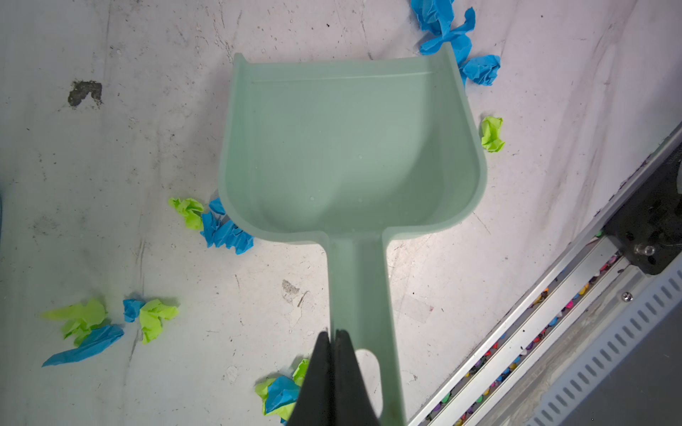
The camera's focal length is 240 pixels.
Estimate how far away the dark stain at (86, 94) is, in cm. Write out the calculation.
True size ≈ 2.8 cm
Edge pixels: (68, 94), (101, 94)
Size in pixels = 101 − 68 = 33 px
Distance = focal length × true size ÷ size in pixels = 240 × 2.8 ÷ 33 = 20.4 cm
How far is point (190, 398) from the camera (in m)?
0.246
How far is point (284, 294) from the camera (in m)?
0.238
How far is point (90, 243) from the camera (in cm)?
22.6
